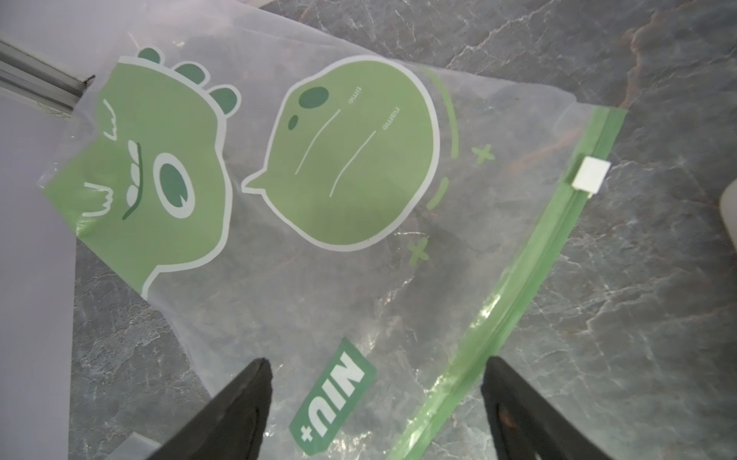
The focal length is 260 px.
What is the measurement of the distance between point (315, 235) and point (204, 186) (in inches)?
4.41

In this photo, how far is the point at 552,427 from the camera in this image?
0.214 ft

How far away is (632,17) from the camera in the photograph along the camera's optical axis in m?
0.159

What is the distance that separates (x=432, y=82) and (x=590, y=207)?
0.126 metres

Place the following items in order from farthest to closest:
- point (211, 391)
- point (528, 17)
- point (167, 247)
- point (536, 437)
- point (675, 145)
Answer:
point (167, 247) > point (211, 391) > point (528, 17) > point (675, 145) > point (536, 437)

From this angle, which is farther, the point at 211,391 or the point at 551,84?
the point at 211,391

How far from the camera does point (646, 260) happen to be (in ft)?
0.464

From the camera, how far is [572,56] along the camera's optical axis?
16.5cm

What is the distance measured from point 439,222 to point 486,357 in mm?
81

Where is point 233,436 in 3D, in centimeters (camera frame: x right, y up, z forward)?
(-3.9, -5.6, 7.3)

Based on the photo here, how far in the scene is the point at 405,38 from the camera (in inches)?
7.70

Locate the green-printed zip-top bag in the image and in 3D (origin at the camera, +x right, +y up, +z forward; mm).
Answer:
(280,286), at (-70, -43, 197)

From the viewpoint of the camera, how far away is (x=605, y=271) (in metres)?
0.146

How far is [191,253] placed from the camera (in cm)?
22.1

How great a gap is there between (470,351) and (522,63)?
17.8 centimetres

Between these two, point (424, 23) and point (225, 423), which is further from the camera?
point (424, 23)

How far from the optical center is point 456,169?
173 millimetres

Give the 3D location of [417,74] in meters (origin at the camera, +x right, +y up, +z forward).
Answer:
(0.033, 0.104, 0.189)
